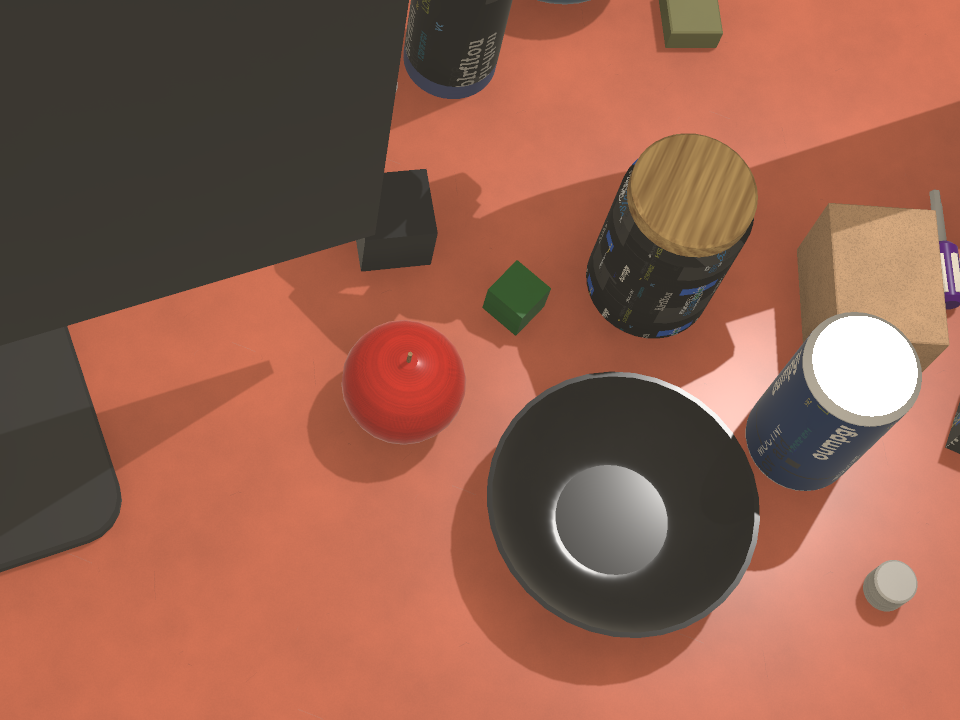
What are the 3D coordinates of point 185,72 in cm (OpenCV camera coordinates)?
(-12.0, -11.7, 67.8)

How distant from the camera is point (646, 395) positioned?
967 millimetres

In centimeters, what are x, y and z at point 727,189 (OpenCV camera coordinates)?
(13.6, -9.4, 91.4)

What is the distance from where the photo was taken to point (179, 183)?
0.76 m

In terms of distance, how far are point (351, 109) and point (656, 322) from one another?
0.966 feet

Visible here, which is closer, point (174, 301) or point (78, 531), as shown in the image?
point (78, 531)

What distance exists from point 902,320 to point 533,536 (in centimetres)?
24.9

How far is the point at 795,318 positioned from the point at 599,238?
14.2 centimetres

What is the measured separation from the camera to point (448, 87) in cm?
104.8

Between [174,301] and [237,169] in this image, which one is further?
[174,301]

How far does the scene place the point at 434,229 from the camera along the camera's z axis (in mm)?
976

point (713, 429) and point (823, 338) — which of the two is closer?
point (823, 338)

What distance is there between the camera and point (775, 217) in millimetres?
1058

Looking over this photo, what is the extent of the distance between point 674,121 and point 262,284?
28.9 centimetres

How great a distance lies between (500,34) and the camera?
3.335 ft

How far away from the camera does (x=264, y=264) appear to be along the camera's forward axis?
0.88 meters

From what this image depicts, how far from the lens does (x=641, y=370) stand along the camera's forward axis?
1006 mm
